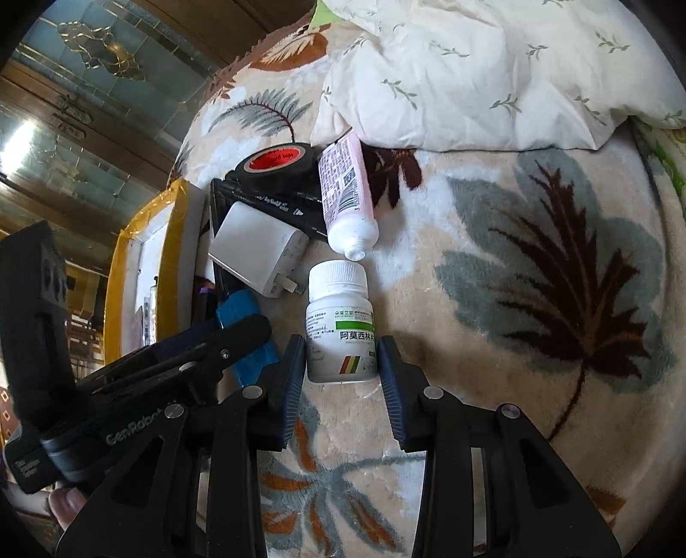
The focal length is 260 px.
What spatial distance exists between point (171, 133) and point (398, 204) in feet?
4.110

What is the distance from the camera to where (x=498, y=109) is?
0.319 ft

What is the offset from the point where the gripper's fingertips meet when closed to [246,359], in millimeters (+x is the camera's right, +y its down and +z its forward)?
(-59, 12, 22)

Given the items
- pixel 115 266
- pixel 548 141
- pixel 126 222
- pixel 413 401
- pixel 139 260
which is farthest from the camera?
pixel 126 222

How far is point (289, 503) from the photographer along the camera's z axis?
4.88 inches

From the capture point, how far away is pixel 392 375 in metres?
0.087

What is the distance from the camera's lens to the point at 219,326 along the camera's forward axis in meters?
0.174

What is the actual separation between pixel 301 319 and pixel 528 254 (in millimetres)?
130

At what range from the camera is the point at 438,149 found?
133mm

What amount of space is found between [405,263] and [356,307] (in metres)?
0.038

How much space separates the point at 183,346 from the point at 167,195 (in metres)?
0.191

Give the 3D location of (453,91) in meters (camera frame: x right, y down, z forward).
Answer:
(0.057, -0.096, 0.100)

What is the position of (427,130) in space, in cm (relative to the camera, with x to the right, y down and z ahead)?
(4.8, -8.3, 12.3)

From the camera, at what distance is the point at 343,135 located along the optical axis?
0.513 ft

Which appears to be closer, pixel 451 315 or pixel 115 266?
pixel 451 315

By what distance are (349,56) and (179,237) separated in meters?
0.208

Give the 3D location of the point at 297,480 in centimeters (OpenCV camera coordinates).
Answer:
(-2.6, 12.2, 12.7)

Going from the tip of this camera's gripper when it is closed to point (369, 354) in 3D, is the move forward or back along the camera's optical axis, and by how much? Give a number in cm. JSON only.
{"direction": "back", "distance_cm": 2.1}

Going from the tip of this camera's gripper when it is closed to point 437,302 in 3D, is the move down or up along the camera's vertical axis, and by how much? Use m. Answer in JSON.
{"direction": "up", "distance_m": 0.027}

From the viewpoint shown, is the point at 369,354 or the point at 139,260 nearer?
the point at 369,354

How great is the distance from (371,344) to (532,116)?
14.8cm

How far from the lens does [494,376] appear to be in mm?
97

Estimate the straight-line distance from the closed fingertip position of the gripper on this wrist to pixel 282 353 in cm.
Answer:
4.8

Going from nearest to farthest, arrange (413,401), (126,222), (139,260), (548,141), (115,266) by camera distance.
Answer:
(413,401) → (548,141) → (115,266) → (139,260) → (126,222)

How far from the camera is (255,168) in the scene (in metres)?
0.168

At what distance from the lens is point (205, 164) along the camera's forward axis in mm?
285

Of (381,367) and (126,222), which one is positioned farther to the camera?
(126,222)
